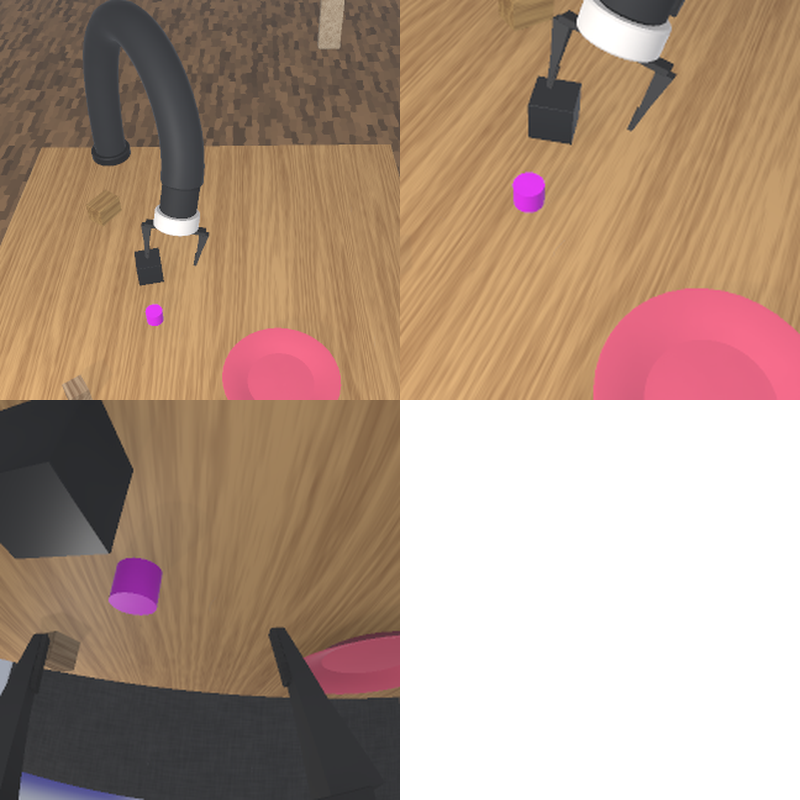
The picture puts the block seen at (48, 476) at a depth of 9 centimetres.
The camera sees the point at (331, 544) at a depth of 18 centimetres.
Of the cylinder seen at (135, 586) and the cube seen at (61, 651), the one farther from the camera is the cube.
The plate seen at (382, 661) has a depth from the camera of 33 centimetres.
